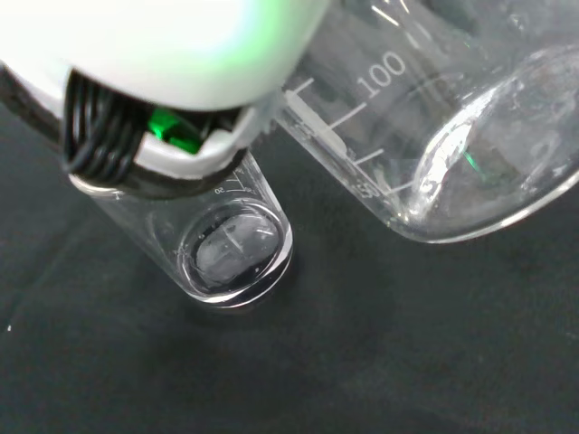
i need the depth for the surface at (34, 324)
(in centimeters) approximately 30.6 centimeters
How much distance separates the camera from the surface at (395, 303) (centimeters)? approximately 24.9 centimeters
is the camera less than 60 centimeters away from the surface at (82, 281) yes
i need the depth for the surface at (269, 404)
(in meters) approximately 0.239 meters
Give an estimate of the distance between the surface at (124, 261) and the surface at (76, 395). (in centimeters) approximately 7.6 centimeters
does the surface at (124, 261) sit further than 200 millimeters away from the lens yes
